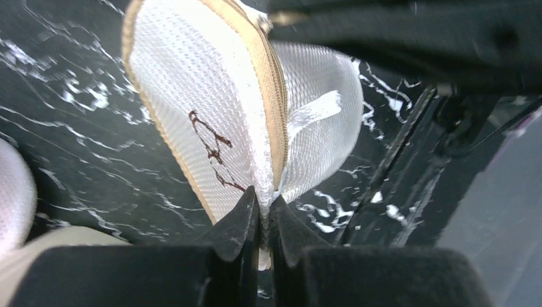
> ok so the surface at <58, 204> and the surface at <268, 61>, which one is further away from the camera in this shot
The surface at <58, 204>
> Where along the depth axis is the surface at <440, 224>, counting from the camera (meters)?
0.390 m
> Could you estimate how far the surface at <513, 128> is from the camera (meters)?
0.403 m
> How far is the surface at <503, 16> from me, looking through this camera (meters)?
0.080 m
